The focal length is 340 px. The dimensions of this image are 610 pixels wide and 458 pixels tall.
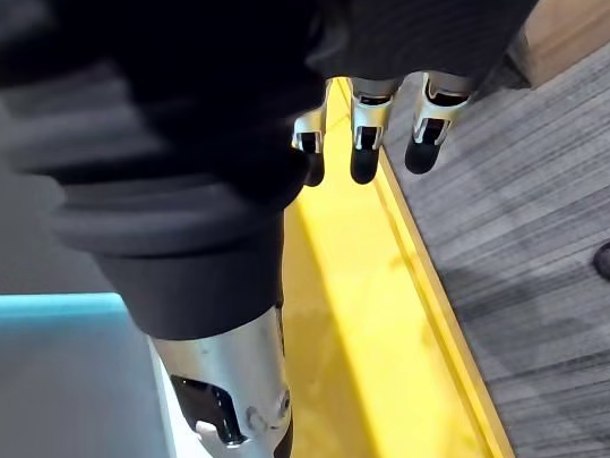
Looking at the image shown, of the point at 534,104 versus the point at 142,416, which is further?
the point at 142,416

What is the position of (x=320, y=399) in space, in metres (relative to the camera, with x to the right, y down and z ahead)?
(0.023, 0.248, 0.482)

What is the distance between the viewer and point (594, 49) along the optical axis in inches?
20.67

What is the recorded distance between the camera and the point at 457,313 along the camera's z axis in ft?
1.963

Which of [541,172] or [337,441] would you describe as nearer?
[337,441]

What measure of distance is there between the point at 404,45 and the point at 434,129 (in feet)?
0.258

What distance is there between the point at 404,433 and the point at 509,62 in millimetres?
631

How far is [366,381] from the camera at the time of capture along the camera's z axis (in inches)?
17.58

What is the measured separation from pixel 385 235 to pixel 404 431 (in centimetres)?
25.2

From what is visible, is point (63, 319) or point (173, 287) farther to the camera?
point (63, 319)

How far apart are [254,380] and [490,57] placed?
10.5 cm

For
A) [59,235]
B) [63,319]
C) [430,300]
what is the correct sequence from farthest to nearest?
[63,319] → [430,300] → [59,235]

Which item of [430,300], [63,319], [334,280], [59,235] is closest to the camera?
[59,235]

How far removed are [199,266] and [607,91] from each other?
0.698m

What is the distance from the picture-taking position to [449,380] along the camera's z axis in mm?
390

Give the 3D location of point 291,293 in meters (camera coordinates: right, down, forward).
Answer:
(-0.022, 0.103, 0.549)

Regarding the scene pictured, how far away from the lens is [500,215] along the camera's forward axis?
58.5cm

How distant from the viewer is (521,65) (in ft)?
1.788

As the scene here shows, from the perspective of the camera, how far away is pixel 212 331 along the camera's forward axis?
68 mm

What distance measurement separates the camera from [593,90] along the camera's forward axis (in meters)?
0.535

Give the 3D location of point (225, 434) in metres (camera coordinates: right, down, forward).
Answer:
(-0.018, 0.047, 0.076)

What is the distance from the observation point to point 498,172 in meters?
0.600

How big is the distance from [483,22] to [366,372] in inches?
17.33
